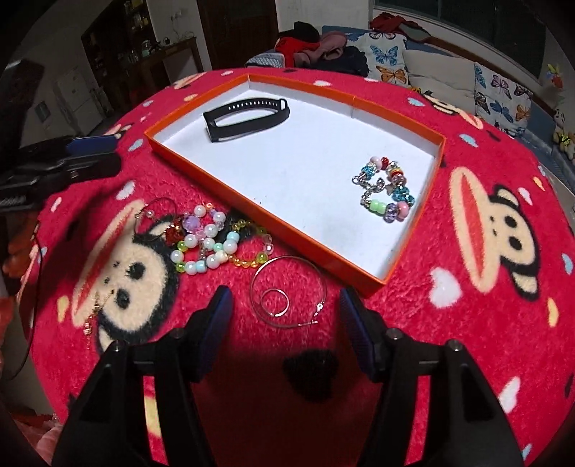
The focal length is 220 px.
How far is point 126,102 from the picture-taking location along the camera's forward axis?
1.769m

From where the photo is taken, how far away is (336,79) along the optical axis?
1.074 ft

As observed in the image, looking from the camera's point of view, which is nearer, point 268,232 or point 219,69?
point 268,232

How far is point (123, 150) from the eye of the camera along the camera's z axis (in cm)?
26.6

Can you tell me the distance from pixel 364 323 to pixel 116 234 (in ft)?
0.739

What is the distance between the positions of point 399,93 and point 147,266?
43.9cm

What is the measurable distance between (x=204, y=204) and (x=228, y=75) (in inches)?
16.38

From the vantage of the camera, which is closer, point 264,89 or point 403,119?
point 403,119

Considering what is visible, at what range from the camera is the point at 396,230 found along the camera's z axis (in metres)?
0.154

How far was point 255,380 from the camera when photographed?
4.17 inches

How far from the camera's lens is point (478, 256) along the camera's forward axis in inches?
5.28

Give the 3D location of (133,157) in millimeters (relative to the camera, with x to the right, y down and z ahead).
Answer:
(-225, -112, 246)

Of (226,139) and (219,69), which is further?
(219,69)

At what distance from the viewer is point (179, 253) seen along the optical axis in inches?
5.78

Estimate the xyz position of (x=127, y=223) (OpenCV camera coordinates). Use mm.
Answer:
(-161, -11, 177)

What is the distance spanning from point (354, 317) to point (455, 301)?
93 mm

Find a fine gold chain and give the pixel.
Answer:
(97, 307)

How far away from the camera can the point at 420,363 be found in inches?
2.43
